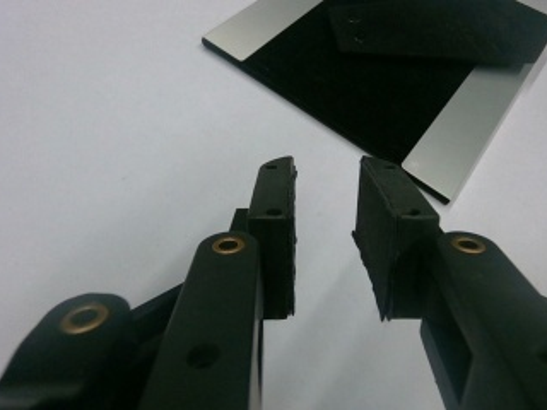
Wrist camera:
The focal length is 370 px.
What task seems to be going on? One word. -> Unclear
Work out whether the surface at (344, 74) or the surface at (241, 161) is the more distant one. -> the surface at (344, 74)
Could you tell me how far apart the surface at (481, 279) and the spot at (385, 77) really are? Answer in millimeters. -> about 168 mm
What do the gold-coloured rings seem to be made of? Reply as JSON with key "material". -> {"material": "metal"}
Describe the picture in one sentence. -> An open black gripper with nothing between its jaws is over a white surface, with a flat black and silver object at the upper right that has a dark piece on top.
